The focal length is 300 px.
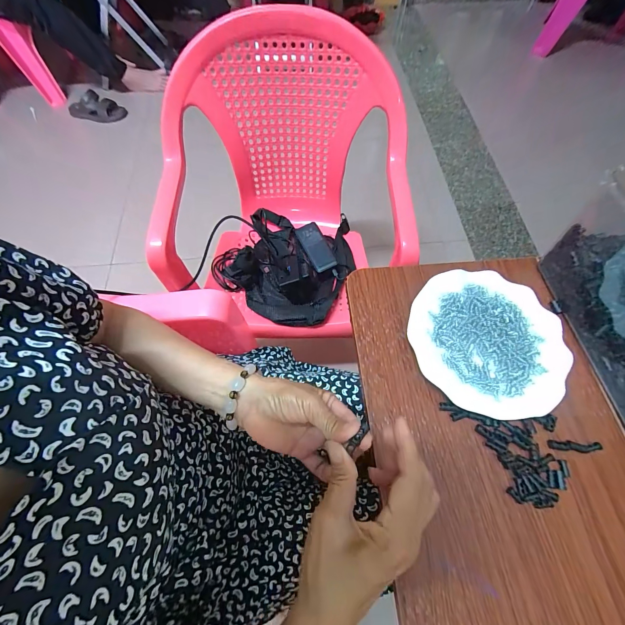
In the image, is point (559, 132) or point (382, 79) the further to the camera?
point (559, 132)

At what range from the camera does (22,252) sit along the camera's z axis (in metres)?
0.257

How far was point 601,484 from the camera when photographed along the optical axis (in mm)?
314

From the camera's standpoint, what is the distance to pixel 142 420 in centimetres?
22.7

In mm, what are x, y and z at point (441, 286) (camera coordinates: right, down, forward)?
(170, -34, 394)

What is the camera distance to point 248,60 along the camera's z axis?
516 millimetres

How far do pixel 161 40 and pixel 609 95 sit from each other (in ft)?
7.336

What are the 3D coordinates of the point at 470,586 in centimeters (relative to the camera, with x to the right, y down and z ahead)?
(15.1, 26.2, 28.5)

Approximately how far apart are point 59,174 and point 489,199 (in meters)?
1.904

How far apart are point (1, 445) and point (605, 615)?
19.50 inches

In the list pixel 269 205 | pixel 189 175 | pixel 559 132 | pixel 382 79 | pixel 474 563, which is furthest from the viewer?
pixel 559 132

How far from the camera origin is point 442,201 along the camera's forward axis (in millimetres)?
1106

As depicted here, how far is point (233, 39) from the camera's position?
18.97 inches

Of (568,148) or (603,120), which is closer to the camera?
(603,120)

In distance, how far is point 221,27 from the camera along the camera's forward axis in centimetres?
47.0

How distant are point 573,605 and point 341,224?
0.670 metres

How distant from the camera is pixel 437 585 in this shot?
28.6 centimetres

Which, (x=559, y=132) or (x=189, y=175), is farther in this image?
(x=559, y=132)

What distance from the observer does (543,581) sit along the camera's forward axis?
0.929 ft

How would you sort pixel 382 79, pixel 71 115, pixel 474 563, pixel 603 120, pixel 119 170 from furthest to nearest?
1. pixel 603 120
2. pixel 119 170
3. pixel 71 115
4. pixel 382 79
5. pixel 474 563

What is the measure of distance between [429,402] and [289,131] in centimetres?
57.5

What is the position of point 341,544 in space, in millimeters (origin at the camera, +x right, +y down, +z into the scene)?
(19, 158, 204)

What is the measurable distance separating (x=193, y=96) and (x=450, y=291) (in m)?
0.530
